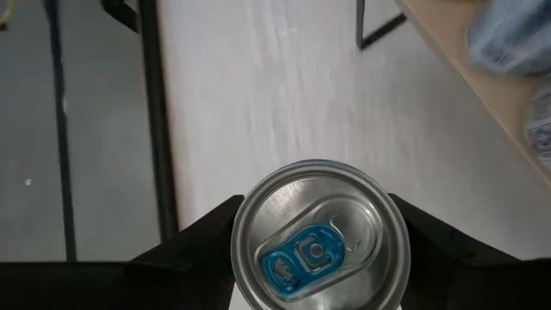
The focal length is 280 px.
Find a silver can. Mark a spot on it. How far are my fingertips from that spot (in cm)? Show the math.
Where the fingertips would meet: at (303, 206), depth: about 11.0 cm
Silver can: at (320, 242), depth: about 7.9 cm
Ahead = object depth - fingertip depth = 7.9 - 11.0 = -3.1 cm
Right of the fingertips: about 0.2 cm
Down from the fingertips: about 0.5 cm
Total distance = sqrt(ahead^2 + right^2 + down^2) = sqrt((-3.1)^2 + 0.2^2 + 0.5^2) = 3.1 cm
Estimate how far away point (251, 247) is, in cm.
8.2
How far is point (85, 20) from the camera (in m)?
1.554
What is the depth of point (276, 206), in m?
0.082
